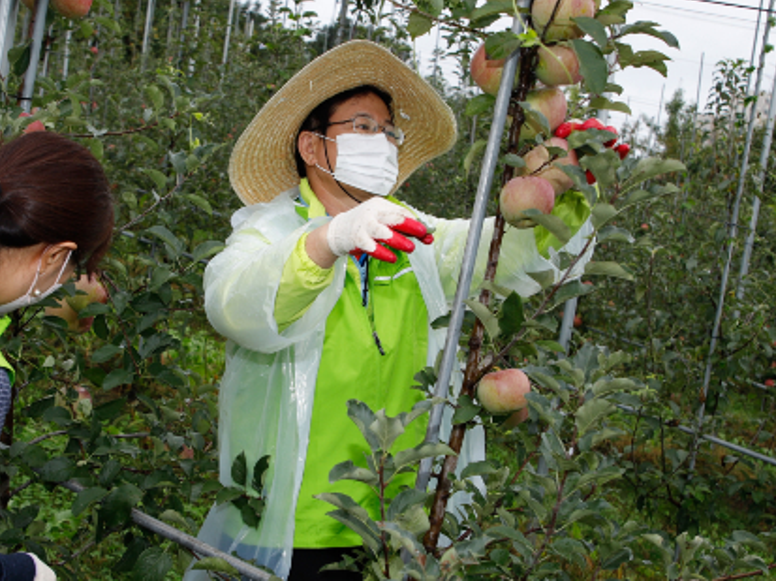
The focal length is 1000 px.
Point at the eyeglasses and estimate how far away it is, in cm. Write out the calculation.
Position in the image: (372, 128)
Endpoints: (329, 123), (403, 136)
Span in pixels = sqrt((403 - 329)**2 + (136 - 123)**2) = 75 px
True span ~ 13.0 cm
Distance from the camera = focal length * true span / span in pixels = 1000 * 13.0 / 75 = 173.3 cm
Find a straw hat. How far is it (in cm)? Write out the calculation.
Position in the image: (316, 87)
Endpoints: (232, 153), (433, 89)
Span in pixels = sqrt((433 - 232)**2 + (153 - 89)**2) = 211 px
True span ~ 37.5 cm
Distance from the camera = focal length * true span / span in pixels = 1000 * 37.5 / 211 = 177.7 cm
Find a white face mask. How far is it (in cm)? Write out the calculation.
Position in the image: (365, 162)
Endpoints: (316, 134), (395, 175)
Span in pixels = sqrt((395 - 316)**2 + (175 - 134)**2) = 89 px
True span ~ 15.2 cm
Distance from the camera = focal length * true span / span in pixels = 1000 * 15.2 / 89 = 170.8 cm
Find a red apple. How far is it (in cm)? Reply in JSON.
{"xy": [562, 12], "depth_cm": 131.2}
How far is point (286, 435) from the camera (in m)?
1.554
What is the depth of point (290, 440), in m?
1.552
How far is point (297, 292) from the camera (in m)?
1.390
